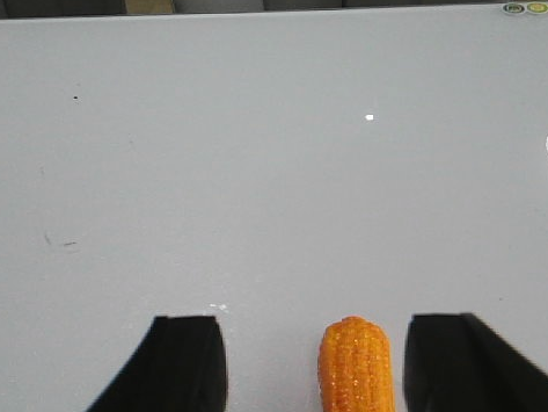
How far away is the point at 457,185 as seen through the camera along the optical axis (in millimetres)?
502

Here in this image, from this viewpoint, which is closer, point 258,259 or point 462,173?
point 258,259

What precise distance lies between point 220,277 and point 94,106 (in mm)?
291

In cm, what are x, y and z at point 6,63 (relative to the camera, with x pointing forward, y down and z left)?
(71.3, -17.3, 32.4)

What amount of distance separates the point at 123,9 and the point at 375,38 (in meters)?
0.49

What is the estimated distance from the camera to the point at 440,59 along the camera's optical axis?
645 mm

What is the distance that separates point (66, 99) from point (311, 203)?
0.32 metres

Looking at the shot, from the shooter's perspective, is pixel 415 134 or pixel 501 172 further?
pixel 415 134

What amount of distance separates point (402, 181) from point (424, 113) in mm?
107

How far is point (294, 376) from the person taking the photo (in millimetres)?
388

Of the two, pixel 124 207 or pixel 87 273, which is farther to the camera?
pixel 124 207

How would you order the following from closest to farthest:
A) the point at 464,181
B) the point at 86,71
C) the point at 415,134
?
1. the point at 464,181
2. the point at 415,134
3. the point at 86,71

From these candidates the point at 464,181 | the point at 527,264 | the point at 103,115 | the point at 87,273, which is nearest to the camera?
the point at 527,264

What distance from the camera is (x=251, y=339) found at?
0.41 m

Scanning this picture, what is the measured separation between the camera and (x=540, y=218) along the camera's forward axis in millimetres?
466

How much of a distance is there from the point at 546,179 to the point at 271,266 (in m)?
0.26

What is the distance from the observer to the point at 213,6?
33.54 inches

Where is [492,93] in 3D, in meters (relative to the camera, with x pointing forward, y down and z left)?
(0.592, -0.118, -0.230)

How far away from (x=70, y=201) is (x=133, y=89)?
0.18 m

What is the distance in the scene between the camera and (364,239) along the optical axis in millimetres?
467

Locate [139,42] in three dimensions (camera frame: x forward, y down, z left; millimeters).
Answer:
(726, -205, 168)

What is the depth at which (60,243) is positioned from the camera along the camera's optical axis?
0.49m

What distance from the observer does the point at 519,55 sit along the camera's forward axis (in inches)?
25.10
